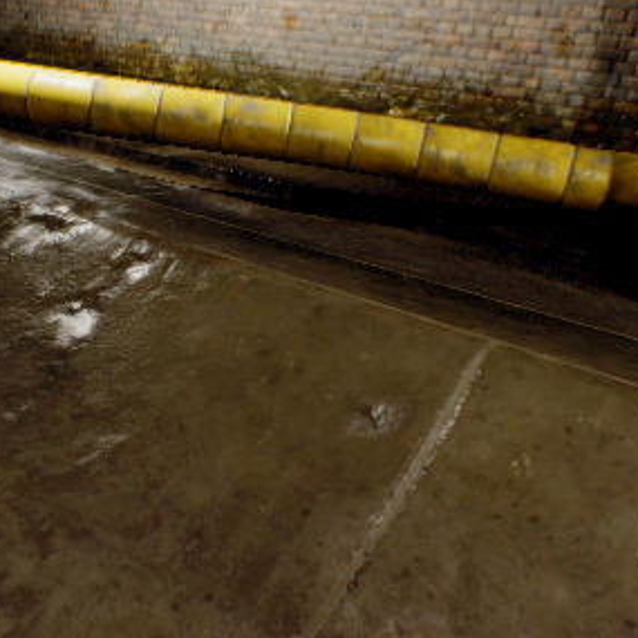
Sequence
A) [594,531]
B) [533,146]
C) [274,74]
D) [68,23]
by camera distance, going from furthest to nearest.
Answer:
[68,23]
[274,74]
[533,146]
[594,531]

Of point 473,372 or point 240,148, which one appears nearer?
point 473,372

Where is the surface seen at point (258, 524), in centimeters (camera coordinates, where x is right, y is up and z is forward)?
(-10, -32, 113)

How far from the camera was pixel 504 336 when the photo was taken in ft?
4.96

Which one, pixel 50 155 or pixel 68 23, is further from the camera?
pixel 68 23

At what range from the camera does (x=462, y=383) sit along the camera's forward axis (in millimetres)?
1342

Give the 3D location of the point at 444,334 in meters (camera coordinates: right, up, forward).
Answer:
(0.23, -0.03, 1.45)

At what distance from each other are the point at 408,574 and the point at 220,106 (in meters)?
4.44

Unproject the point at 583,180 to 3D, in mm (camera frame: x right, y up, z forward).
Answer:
(1632, 901, 4969)

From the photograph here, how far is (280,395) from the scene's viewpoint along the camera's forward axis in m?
1.35

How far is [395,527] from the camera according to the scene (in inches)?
44.8

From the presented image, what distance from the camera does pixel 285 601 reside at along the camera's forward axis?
1030 millimetres

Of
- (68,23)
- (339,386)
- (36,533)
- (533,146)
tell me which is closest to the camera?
(36,533)

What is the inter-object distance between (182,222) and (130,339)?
0.61m

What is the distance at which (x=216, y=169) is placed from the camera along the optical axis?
19.6ft

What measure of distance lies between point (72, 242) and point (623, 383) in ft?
4.04

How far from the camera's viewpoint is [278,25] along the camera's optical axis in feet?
23.2

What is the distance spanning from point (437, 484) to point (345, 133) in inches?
165

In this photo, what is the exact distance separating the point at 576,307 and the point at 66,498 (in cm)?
128

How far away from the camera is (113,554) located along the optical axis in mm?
1056

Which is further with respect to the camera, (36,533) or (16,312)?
(16,312)

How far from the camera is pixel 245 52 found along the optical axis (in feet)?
23.9

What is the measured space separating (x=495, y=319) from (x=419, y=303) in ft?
0.52
